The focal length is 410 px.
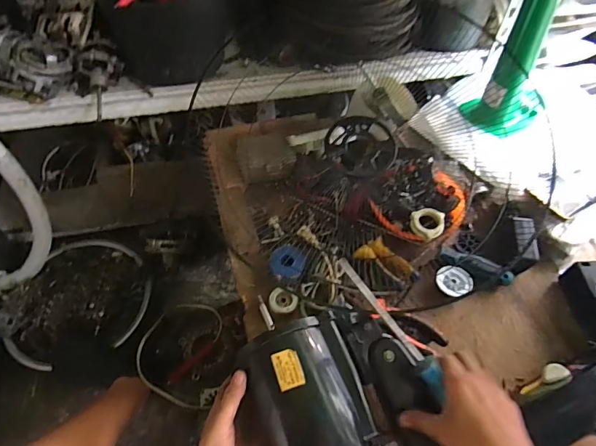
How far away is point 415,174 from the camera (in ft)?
2.330

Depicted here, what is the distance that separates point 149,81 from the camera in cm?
77.8

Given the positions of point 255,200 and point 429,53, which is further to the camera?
point 429,53

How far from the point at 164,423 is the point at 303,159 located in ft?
1.934

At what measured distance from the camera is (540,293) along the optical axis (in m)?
0.657

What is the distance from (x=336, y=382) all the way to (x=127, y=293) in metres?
0.583

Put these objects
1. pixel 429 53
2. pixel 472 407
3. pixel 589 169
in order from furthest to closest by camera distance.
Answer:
1. pixel 429 53
2. pixel 589 169
3. pixel 472 407

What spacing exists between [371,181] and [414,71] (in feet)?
1.038

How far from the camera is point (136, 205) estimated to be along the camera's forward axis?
3.234 ft

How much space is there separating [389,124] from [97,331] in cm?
70.3

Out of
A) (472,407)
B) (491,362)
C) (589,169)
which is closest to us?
(472,407)

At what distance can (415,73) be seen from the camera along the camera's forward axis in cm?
86.4

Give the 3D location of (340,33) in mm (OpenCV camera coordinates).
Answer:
(79, -361, 786)

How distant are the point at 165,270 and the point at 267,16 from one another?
1.985 ft

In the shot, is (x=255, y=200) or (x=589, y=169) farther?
(x=589, y=169)

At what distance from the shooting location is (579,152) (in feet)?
2.813

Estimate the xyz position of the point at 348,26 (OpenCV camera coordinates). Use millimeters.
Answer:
(95, -369, 778)

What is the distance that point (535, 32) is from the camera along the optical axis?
26.22 inches

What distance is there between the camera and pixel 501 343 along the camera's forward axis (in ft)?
1.971

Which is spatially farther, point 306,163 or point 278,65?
point 278,65

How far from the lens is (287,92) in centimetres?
85.1

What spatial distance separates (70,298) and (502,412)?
74.3 cm

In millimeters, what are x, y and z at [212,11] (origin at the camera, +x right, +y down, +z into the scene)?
(-151, -371, 720)
